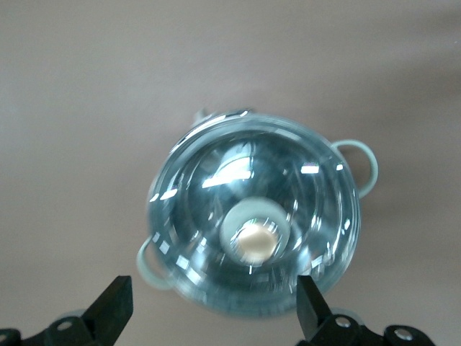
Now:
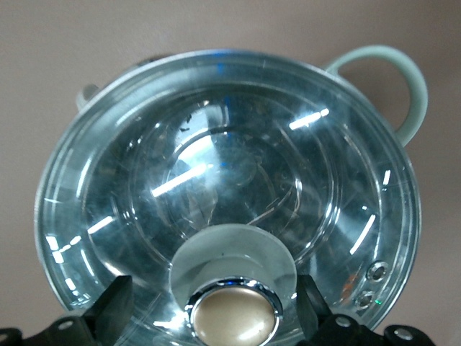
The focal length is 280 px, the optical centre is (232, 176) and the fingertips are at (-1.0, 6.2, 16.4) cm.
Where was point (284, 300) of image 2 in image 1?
[282, 249]
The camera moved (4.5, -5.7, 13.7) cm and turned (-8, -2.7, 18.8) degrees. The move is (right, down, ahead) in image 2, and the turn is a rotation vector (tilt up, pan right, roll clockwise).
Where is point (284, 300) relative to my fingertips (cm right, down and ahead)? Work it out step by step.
In image 1: (282, 249)
Lens distortion: small
Without the rotation = (282, 249) rotated by (8, 2.7, -18.8) degrees = (309, 188)
Parallax in y = 188 - 300 = -112 px
Pixels from centre = 188 - 176 = 12 px
Depth = (focal length * move down - pixels from centre * move ahead) / parallax = (280 * (-5.7) - 12 * 13.7) / (-112) = (-1596 - 164.4) / (-112) = -1760.4 / (-112) = 15.7 cm
Right of the camera = (x - centre x) * depth / focal length = (284 - 232) * 15.7 / 280 = 2.9 cm
Down from the camera = (y - centre y) * depth / focal length = (300 - 176) * 15.7 / 280 = 7.0 cm
Offset = (right, down, depth) - fingertips = (2.9, 7.0, 15.7) - (-1.0, 6.2, 16.4) = (3.9, 0.8, -0.7) cm
Would the fingertips close on that exact spot? maybe
